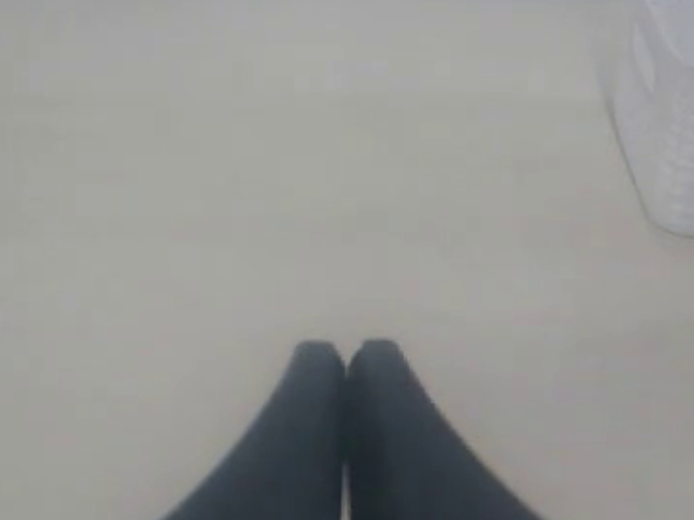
(1) How much distance lies between the spot at <626, 242> and the spot at <153, 207>, point to point in cm?
Solution: 21.8 centimetres
(2) How far into the scene is the spot at <153, 207>, counting from the camera in cm?
Solution: 45.1 centimetres
(3) The spot at <88, 460> and the spot at <86, 57>: which is further from the camera?
Solution: the spot at <86, 57>
(4) How far is the spot at <646, 37> from where the picture was taken in cm?
Solution: 45.0 centimetres
(5) From the camera's point of view, which is nearer: the spot at <133, 57> or the spot at <626, 242>?
Solution: the spot at <626, 242>
(6) Estimate depth: the spot at <496, 82>. (Unit: cm)
Solution: 54.7 centimetres
(7) Could you tell me how far apart the spot at <646, 37> and the spot at <86, 57> really are in cm?
Solution: 32.0 centimetres
(8) Could you tell me how far apart the spot at <496, 82> and the spot at <88, 460> really are in cm?
Solution: 32.2 centimetres
